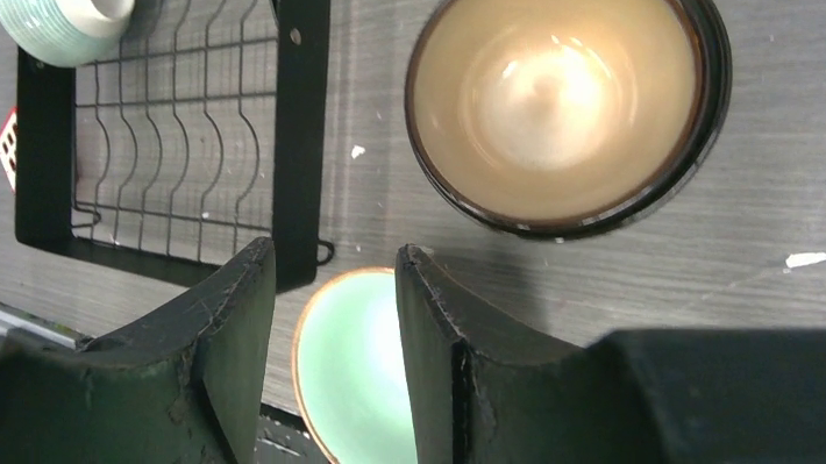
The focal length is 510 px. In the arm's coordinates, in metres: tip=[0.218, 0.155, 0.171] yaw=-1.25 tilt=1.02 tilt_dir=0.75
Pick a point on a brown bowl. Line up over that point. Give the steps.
Brown bowl: at (567, 85)
Where the gripper would land: (494, 226)
Gap right in the image ≈ 0.042 m
Gap up in the image ≈ 0.069 m
Image right, in the arm's axes = (cos(yaw), sin(yaw)) = (cos(-1.25), sin(-1.25)) = (0.315, -0.949)
Image up, in the arm's axes = (-sin(yaw), cos(yaw)) = (0.949, 0.315)
Move = gap right · image right + gap up · image up = 0.042 · (0.315, -0.949) + 0.069 · (0.949, 0.315) = (0.079, -0.018) m
Target = tip + move = (0.218, 0.155) + (0.079, -0.018) = (0.297, 0.137) m
Distance to move = √(0.079² + (-0.018)²) = 0.081 m
Lined up already (within 0.02 m)? 0.081 ≥ 0.02, so no
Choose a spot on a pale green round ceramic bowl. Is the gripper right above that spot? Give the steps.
Pale green round ceramic bowl: at (348, 364)
Where the gripper would land: (494, 226)
Gap right in the image ≈ -0.073 m
Gap up in the image ≈ -0.079 m
Image right, in the arm's axes = (cos(yaw), sin(yaw)) = (cos(-1.25), sin(-1.25)) = (0.315, -0.949)
Image up, in the arm's axes = (-sin(yaw), cos(yaw)) = (0.949, 0.315)
Move = gap right · image right + gap up · image up = -0.073 · (0.315, -0.949) + (-0.079) · (0.949, 0.315) = (-0.098, 0.044) m
Target = tip + move = (0.218, 0.155) + (-0.098, 0.044) = (0.120, 0.199) m
Distance to move = √((-0.098)² + 0.044²) = 0.107 m
Lined up (within 0.02 m)? 0.107 ≥ 0.02, so no
